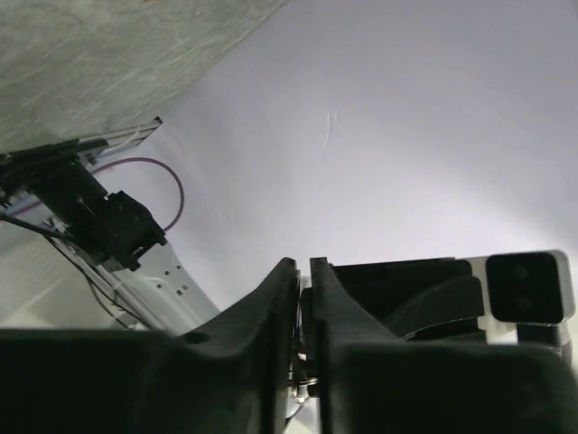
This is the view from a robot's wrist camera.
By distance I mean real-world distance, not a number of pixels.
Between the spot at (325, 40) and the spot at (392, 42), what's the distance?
around 12.0 cm
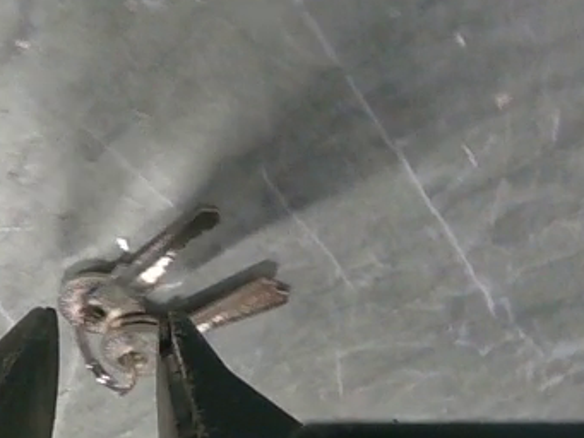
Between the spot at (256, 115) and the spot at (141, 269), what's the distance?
around 4.4 cm
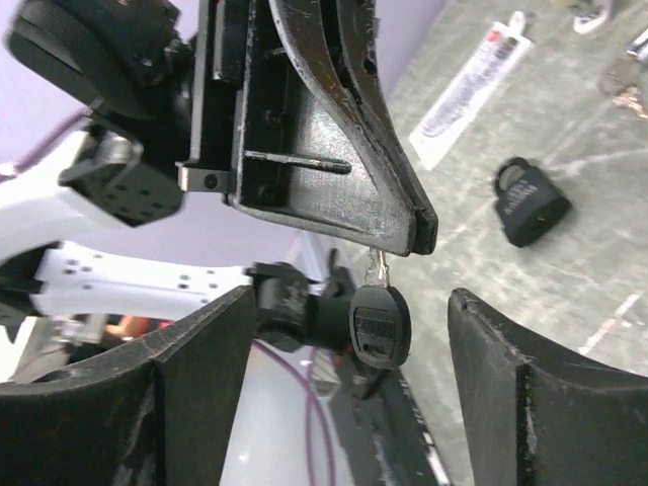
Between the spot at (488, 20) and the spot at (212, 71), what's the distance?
around 46.8 cm
